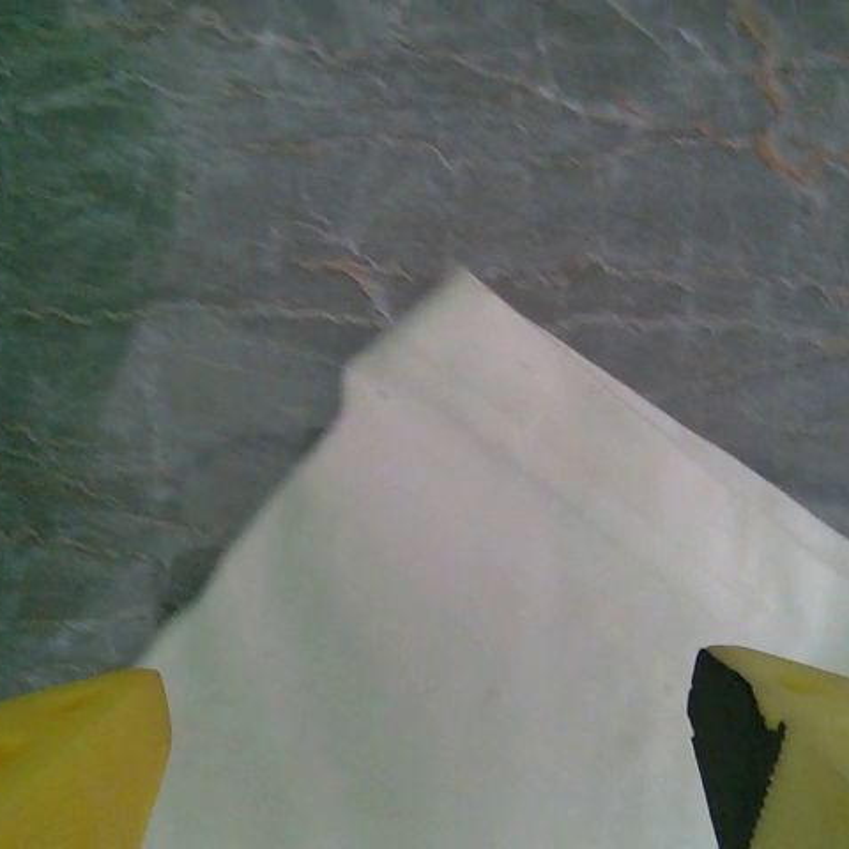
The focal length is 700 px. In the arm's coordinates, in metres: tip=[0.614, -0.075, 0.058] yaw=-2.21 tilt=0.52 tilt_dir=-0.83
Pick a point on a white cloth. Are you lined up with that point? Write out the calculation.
White cloth: pixel (439, 650)
Where the gripper would land: (407, 623)
Gap right in the image: about 0.006 m
Gap up in the image: about -0.004 m
Image right, in the arm's axes = (cos(yaw), sin(yaw)) = (cos(-2.21), sin(-2.21)) = (-0.597, -0.803)
Image up, in the arm's axes = (-sin(yaw), cos(yaw)) = (0.803, -0.597)
Move = gap right * image right + gap up * image up = 0.006 * (-0.597, -0.803) + (-0.004) * (0.803, -0.597) = (-0.007, -0.002) m
New position = tip + move = (0.614, -0.075) + (-0.007, -0.002) = (0.607, -0.077) m
Distance to move = sqrt((-0.007)^2 + (-0.002)^2) = 0.007 m
Lined up (within 0.02 m)? 0.007 < 0.02, so yes
